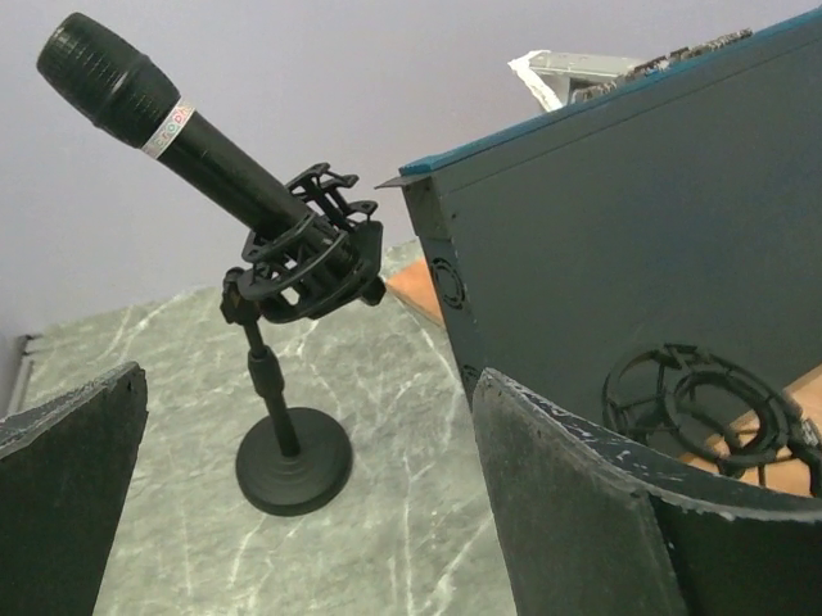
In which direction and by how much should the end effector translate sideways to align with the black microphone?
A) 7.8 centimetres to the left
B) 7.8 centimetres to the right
A
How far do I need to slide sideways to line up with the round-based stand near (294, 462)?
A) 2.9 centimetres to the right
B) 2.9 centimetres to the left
B
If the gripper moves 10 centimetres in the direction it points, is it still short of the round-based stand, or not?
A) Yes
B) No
A
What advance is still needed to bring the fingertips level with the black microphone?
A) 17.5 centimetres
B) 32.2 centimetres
A
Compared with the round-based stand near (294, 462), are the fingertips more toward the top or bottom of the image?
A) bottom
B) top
B
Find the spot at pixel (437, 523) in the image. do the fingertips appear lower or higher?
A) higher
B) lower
A
